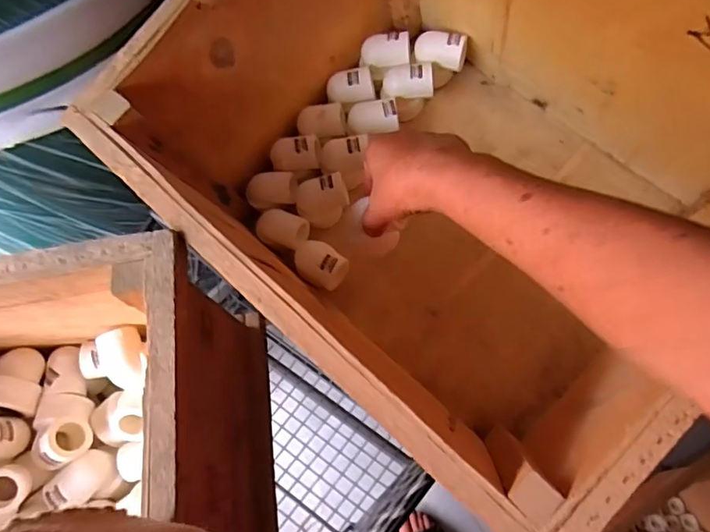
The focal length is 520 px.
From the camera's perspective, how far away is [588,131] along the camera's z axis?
531 mm

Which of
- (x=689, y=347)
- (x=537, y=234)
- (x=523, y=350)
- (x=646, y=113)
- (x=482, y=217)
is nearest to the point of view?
(x=689, y=347)

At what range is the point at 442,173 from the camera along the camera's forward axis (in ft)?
1.042

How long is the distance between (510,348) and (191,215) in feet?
1.098

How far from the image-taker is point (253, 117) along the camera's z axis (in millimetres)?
529

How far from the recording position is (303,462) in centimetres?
54.2

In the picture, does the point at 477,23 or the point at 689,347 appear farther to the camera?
the point at 477,23

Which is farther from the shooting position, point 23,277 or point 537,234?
point 23,277

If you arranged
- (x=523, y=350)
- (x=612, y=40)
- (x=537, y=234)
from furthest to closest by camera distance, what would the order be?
(x=523, y=350) → (x=612, y=40) → (x=537, y=234)

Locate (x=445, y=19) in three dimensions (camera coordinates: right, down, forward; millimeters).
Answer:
(97, -265, 560)

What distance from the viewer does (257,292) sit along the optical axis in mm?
323

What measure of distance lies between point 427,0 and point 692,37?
0.288 meters

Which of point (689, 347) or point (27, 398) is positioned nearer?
point (689, 347)

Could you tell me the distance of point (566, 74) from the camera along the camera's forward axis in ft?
1.599

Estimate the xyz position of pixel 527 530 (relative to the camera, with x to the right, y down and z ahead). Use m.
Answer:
(0.087, 0.134, 0.266)

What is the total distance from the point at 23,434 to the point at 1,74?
0.303 meters

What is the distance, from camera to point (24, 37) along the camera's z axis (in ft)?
1.349

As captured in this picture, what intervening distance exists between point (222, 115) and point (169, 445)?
30.8cm

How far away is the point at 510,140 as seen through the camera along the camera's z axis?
55.1cm

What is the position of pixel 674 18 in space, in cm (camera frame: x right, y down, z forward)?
(21.7, -16.8, 35.4)

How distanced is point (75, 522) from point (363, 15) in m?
0.513

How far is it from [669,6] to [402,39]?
0.269 metres

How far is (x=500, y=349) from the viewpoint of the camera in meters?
0.518
